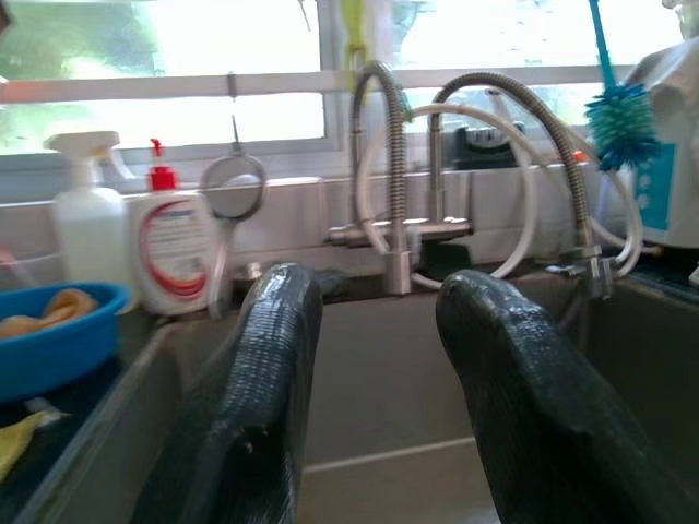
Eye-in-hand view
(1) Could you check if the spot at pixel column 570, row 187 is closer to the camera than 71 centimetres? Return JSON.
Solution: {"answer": true}
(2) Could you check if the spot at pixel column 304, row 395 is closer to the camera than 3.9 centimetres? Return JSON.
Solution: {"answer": false}
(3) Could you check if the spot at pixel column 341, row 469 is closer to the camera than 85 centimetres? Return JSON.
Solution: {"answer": true}
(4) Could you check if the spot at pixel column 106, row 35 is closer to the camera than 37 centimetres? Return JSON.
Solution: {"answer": false}
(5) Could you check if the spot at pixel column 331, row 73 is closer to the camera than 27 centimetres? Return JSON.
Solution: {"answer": false}
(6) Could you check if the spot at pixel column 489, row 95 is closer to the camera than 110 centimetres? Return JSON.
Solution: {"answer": true}
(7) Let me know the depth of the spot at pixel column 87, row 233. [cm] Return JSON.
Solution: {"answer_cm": 46.2}
